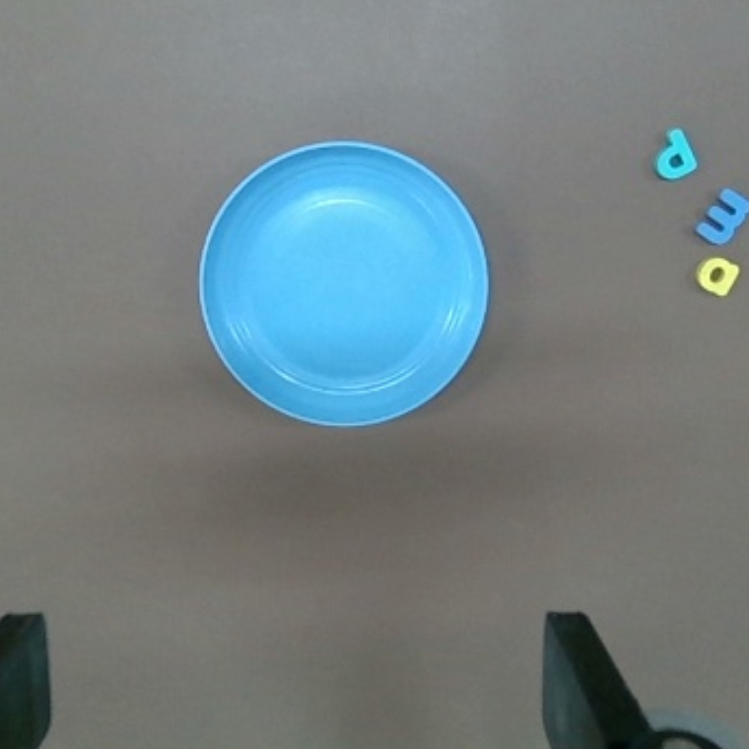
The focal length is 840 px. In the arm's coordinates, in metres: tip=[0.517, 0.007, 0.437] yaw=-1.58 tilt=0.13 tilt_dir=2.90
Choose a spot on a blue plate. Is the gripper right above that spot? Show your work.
Blue plate: pixel (344, 285)
Going straight down, the gripper lands at: (356, 267)
Gap right in the picture ≈ -0.009 m
Gap up in the picture ≈ -0.013 m
Picture right, in the arm's axes = (cos(yaw), sin(yaw)) = (cos(-1.58), sin(-1.58)) = (-0.009, -1.000)
Picture up, in the arm's axes = (-sin(yaw), cos(yaw)) = (1.000, -0.009)
Move = gap right × picture right + gap up × picture up = -0.009 × (-0.009, -1.000) + (-0.013) × (1.000, -0.009) = (-0.013, 0.009) m
Goal = tip + move = (0.517, 0.007) + (-0.013, 0.009) = (0.504, 0.016) m
Distance to move = √((-0.013)² + 0.009²) = 0.016 m
Lined up (within 0.02 m)? 0.016 < 0.02, so yes
